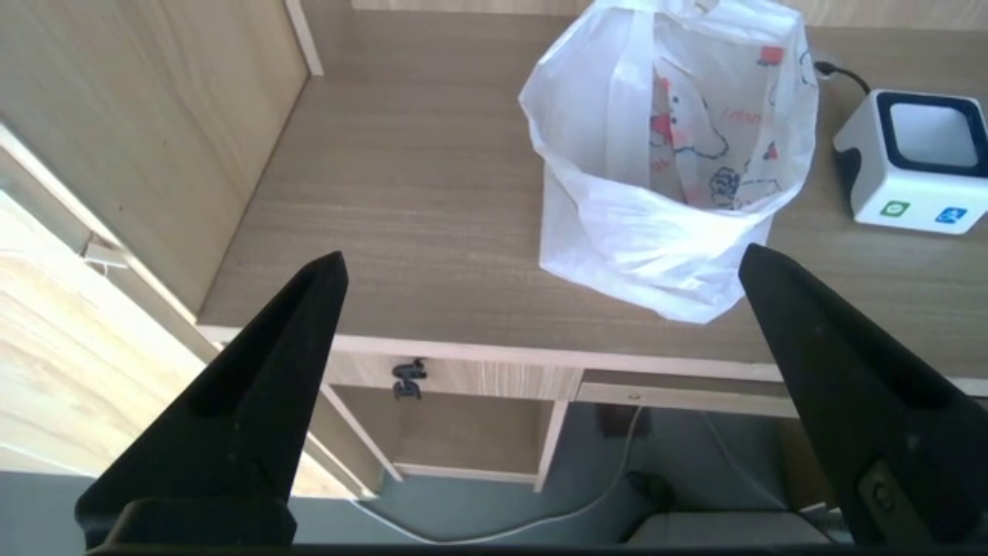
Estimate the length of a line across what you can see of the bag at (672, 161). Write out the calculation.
Actual size ≈ 19.1 cm
Endpoints: (545, 161), (809, 161)
Size in pixels = 809 - 545 = 264 px
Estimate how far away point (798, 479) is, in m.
0.932
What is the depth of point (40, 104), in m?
0.266
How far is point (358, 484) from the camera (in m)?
0.880
